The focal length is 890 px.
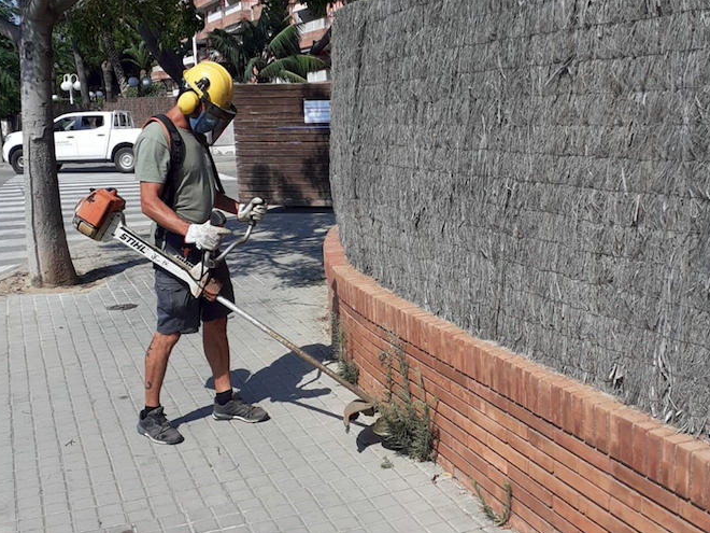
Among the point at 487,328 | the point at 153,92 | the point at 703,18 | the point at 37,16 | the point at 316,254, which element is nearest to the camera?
the point at 703,18

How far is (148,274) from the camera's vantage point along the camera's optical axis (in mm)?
9882

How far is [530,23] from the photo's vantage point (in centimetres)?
371

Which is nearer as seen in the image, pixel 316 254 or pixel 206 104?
pixel 206 104

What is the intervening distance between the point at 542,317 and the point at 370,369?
1.77 metres

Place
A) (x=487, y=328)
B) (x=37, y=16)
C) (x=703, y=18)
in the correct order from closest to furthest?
(x=703, y=18) → (x=487, y=328) → (x=37, y=16)

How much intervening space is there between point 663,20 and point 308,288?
631 centimetres

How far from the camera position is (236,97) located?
14.6m

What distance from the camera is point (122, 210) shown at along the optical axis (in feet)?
17.2

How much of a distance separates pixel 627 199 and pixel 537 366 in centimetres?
92

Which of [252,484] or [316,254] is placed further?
[316,254]

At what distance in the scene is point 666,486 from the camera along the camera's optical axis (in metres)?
2.92

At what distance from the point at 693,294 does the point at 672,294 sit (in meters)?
0.10

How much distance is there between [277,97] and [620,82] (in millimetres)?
11679

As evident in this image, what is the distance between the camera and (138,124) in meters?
39.7

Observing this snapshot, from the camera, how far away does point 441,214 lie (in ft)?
15.1

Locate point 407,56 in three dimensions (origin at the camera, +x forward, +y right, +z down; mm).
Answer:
(4907, 289, -1162)

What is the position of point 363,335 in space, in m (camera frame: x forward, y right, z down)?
(5.45, 0.05, 0.42)

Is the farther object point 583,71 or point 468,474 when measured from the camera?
point 468,474

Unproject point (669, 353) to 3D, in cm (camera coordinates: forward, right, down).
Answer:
(308, 110, 30)

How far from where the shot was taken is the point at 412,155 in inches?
194

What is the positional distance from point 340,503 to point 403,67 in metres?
2.38

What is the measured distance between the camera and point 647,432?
3.02 meters
